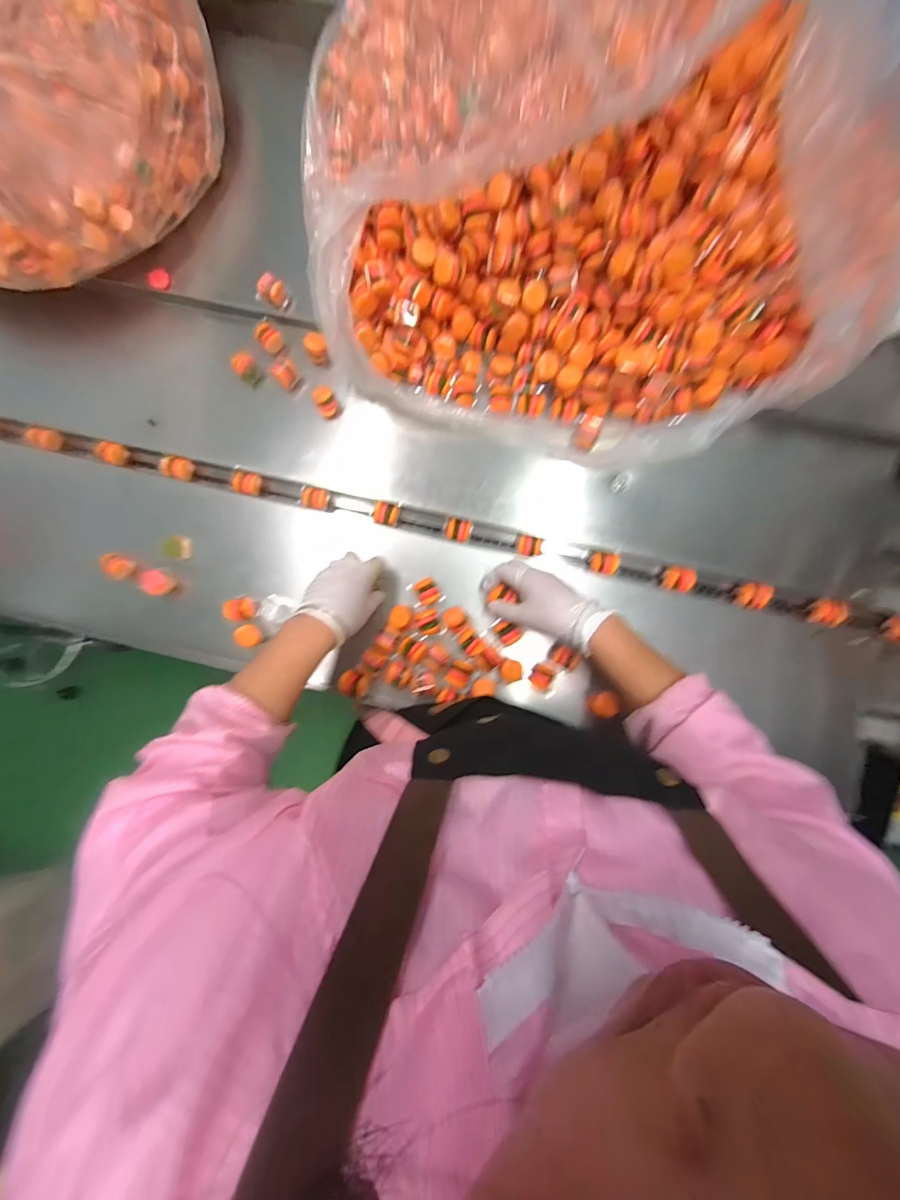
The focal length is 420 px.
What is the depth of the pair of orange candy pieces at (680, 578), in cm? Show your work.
Edges: (658, 579), (697, 579)
Real span ≈ 5.3 cm
Apparent span = 697 − 658 = 39 px
Depth = focal length × real span ÷ apparent span = 420 × 5.3 ÷ 39 = 57.1 cm
